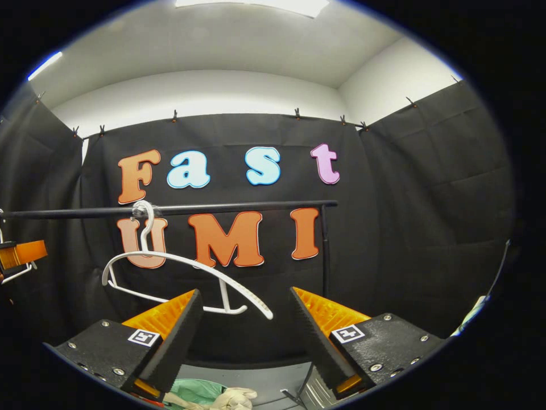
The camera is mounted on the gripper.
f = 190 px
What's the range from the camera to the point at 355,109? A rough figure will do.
Approximately 173 centimetres.
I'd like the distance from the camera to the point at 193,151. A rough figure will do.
About 93 centimetres from the camera.
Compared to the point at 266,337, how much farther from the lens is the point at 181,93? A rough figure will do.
by 21 centimetres
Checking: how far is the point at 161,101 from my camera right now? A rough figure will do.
I'd estimate 100 centimetres.
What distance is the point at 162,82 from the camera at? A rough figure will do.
About 102 centimetres.
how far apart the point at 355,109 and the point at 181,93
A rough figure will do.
Estimated: 185 centimetres.
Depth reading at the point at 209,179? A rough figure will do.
93 centimetres, roughly.
